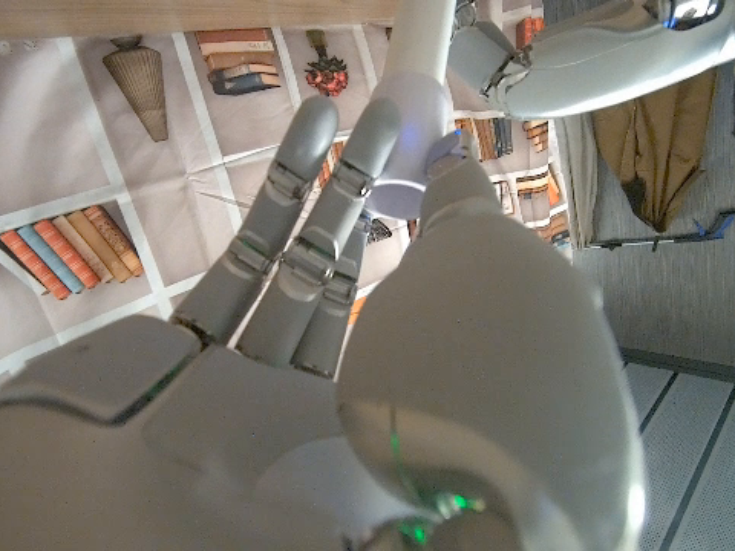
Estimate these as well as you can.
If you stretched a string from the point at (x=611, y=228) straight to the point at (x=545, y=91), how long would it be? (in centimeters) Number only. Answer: 193.6
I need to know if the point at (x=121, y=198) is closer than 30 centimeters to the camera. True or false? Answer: false
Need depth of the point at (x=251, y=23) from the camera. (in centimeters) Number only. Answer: 55.2
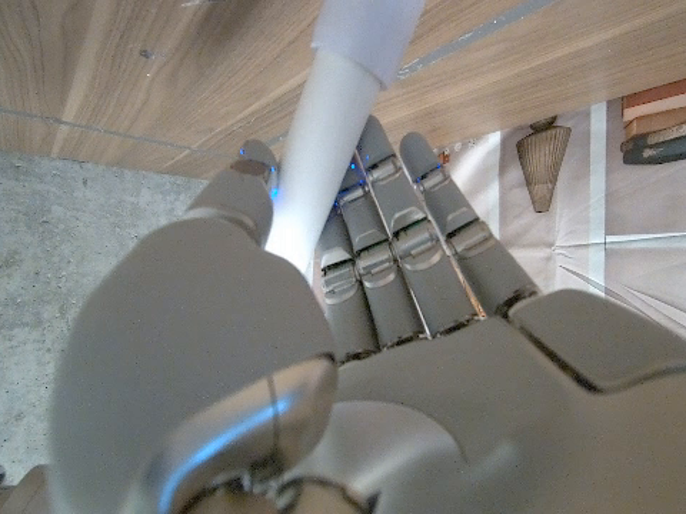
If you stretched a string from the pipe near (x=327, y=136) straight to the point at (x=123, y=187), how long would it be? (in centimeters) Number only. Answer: 78.2
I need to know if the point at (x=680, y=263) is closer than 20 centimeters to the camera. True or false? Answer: false
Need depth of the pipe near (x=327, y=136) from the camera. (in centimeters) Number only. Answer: 12.2
